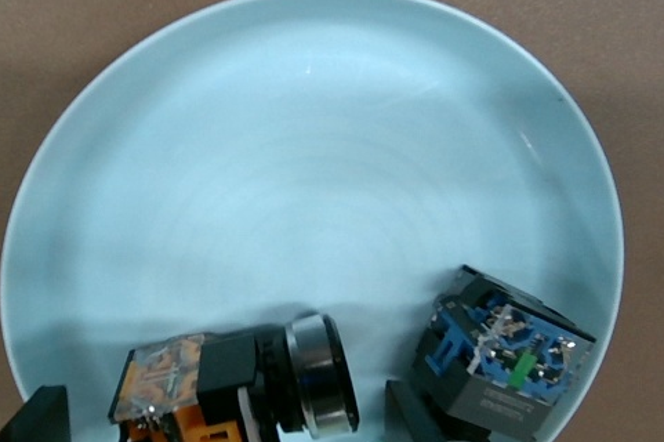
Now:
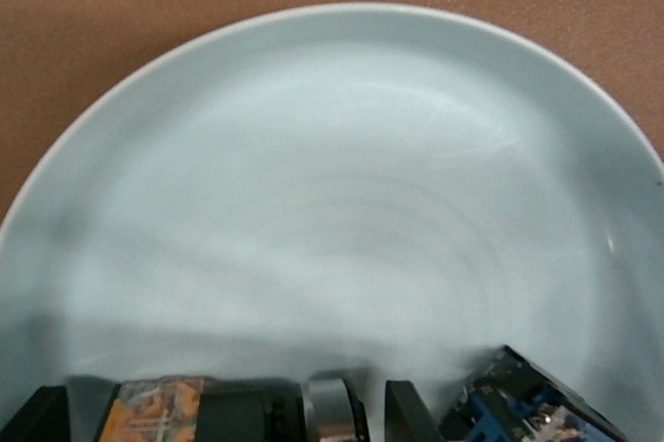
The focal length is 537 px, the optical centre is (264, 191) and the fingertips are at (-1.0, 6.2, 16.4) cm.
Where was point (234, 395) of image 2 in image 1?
[229, 341]
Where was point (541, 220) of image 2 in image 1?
[473, 149]
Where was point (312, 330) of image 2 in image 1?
[291, 280]
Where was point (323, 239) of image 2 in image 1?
[284, 197]
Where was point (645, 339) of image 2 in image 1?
[582, 239]
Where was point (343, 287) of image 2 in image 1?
[310, 238]
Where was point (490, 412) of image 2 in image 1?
[455, 322]
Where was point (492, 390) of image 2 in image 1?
[455, 304]
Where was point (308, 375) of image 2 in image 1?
[292, 317]
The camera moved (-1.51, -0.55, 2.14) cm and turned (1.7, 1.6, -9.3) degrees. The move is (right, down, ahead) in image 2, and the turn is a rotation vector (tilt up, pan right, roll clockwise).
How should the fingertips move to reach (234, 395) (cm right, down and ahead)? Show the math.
Same point in image 1: (229, 341)
Lens distortion: small
Corrected for the turn = (229, 341) rotated by (-1.7, -1.6, 9.3) degrees = (188, 350)
Disparity in x = 188 − 234 = -46 px
Pixels from centre = 188 − 264 = -76 px
Depth = (focal length × move right − pixels from centre × move ahead) / disparity = (537 × (-1.51) − (-76) × 2.14) / (-46) = (-810.87 − (-162.64)) / (-46) = -648.23 / (-46) = 14.1 cm
Right of the camera = (x − centre x) × depth / focal length = (234 − 264) × 14.1 / 537 = -0.8 cm
Down from the camera = (y − centre y) × depth / focal length = (395 − 191) × 14.1 / 537 = 5.4 cm
Offset = (right, down, depth) − fingertips = (-0.8, 5.4, 14.1) − (-1.0, 6.2, 16.4) = (0.2, -0.8, -2.3) cm
Between the fingers? maybe
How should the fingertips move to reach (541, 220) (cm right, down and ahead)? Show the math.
Same point in image 1: (473, 149)
Lens distortion: small
Corrected for the turn = (473, 149) rotated by (-1.7, -1.6, 9.3) degrees = (458, 198)
Disparity in x = 458 − 541 = -83 px
Pixels from centre = 458 − 264 = 194 px
Depth = (focal length × move right − pixels from centre × move ahead) / disparity = (537 × (-1.51) − 194 × 2.14) / (-83) = (-810.87 − 415.16) / (-83) = -1226.03 / (-83) = 14.8 cm
Right of the camera = (x − centre x) × depth / focal length = (541 − 264) × 14.8 / 537 = 7.6 cm
Down from the camera = (y − centre y) × depth / focal length = (220 − 191) × 14.8 / 537 = 0.8 cm
Offset = (right, down, depth) − fingertips = (7.6, 0.8, 14.8) − (-1.0, 6.2, 16.4) = (8.6, -5.4, -1.6) cm
Between the fingers? no
